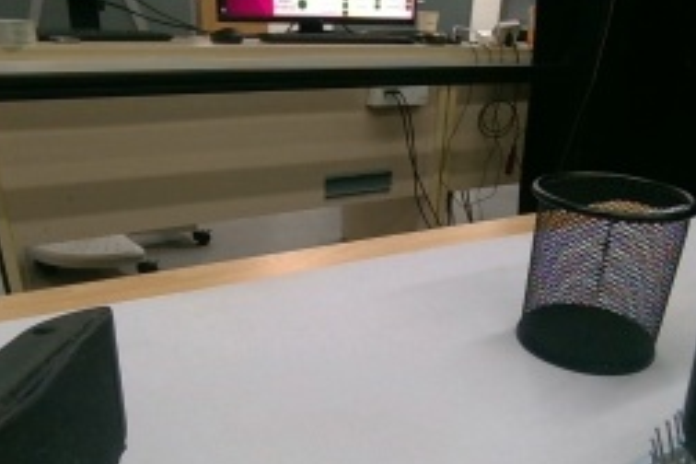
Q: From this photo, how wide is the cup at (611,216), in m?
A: approx. 0.077 m
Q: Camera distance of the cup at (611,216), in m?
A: approx. 0.306 m
